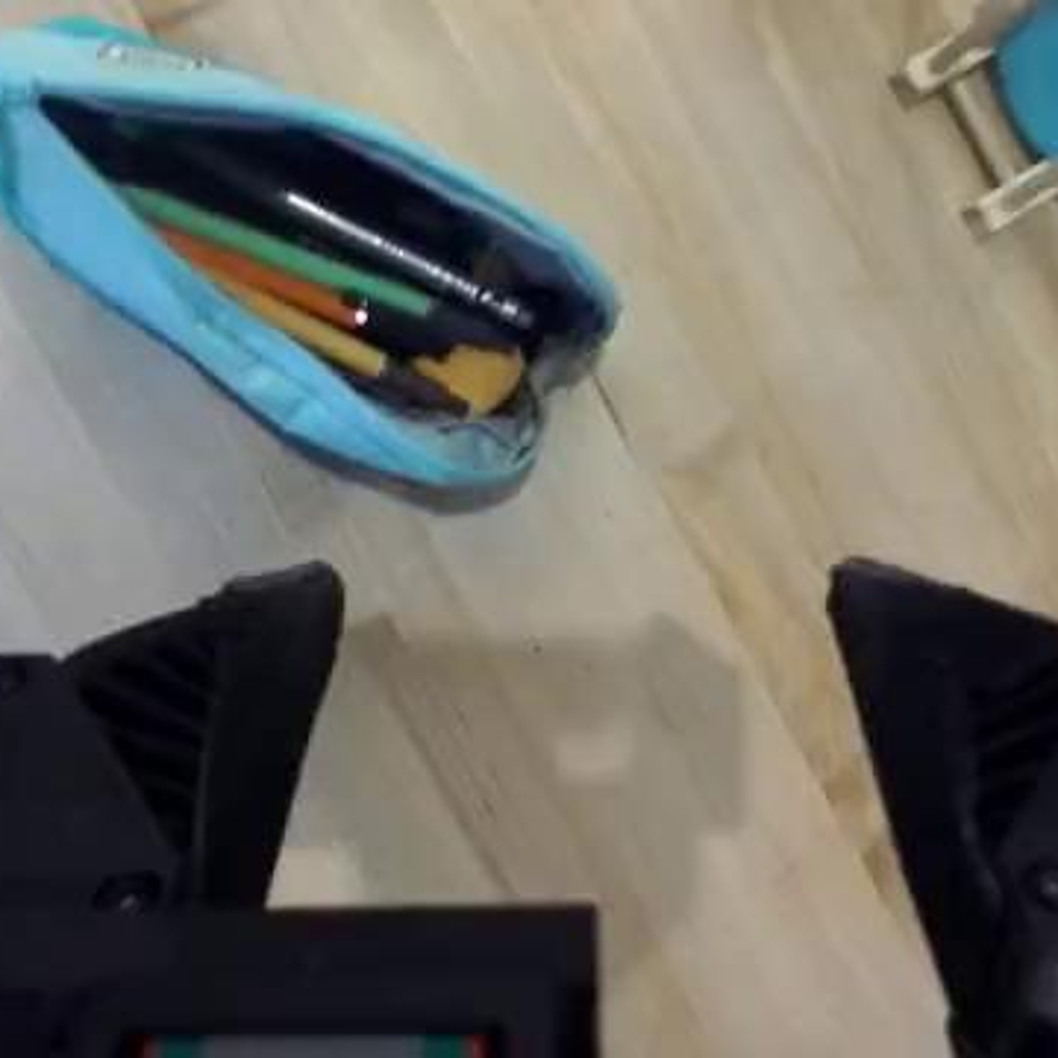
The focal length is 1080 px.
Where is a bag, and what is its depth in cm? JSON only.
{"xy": [69, 77], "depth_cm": 32.9}
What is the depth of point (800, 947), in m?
0.447
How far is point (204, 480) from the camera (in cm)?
40.8
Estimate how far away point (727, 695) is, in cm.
44.7
